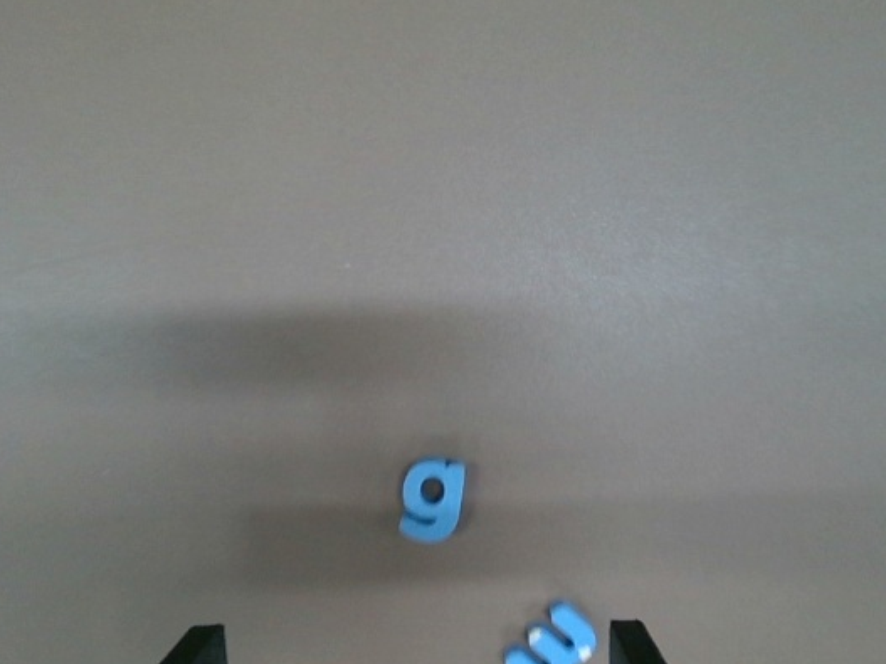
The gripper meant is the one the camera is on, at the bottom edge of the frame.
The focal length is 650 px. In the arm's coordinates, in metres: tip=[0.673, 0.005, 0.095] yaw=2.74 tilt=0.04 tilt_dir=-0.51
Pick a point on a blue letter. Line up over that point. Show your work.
Blue letter: at (429, 521)
Going straight down, the gripper lands at: (440, 522)
Offset right in the image ≈ -0.005 m
Offset up in the image ≈ 0.000 m
Image right, in the arm's axes = (cos(yaw), sin(yaw)) = (cos(2.74), sin(2.74)) = (-0.920, 0.391)
Image up, in the arm's axes = (-sin(yaw), cos(yaw)) = (-0.391, -0.920)
Move = offset right × image right + offset up × image up = -0.005 × (-0.920, 0.391) + 0.000 × (-0.391, -0.920) = (0.005, -0.002) m
Goal = tip + move = (0.673, 0.005) + (0.005, -0.002) = (0.678, 0.003) m
Distance to move = √(0.005² + (-0.002)²) = 0.005 m
Lined up before moving (within 0.02 m)? 0.005 < 0.02, so yes
